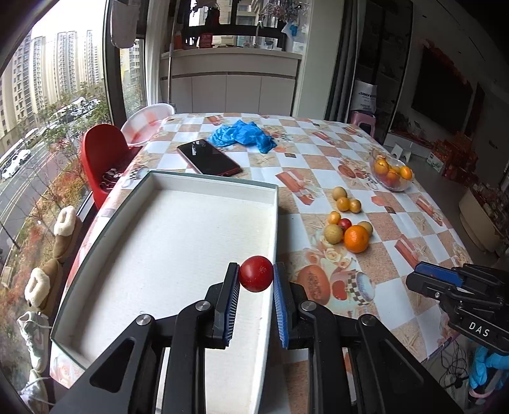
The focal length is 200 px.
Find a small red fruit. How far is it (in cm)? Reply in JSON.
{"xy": [256, 274], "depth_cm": 11.0}
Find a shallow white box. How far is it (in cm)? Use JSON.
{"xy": [165, 242], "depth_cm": 22.8}
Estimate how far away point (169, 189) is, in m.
0.30
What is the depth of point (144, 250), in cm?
21.5
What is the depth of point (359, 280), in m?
0.22
